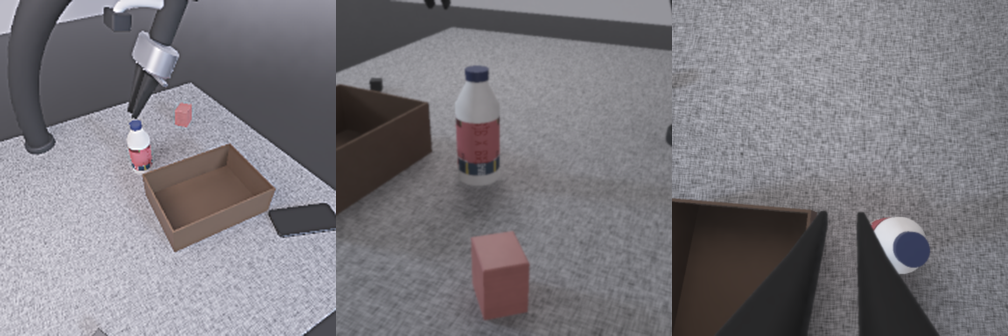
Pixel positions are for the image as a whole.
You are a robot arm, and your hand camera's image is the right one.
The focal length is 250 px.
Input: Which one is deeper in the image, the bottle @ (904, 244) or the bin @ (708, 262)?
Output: the bin
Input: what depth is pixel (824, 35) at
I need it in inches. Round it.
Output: roughly 17 inches
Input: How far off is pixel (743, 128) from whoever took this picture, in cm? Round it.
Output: roughly 40 centimeters
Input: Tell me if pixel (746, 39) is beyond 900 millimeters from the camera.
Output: nope
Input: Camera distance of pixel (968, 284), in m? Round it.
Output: roughly 0.35 meters
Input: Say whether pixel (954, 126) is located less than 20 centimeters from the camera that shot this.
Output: nope
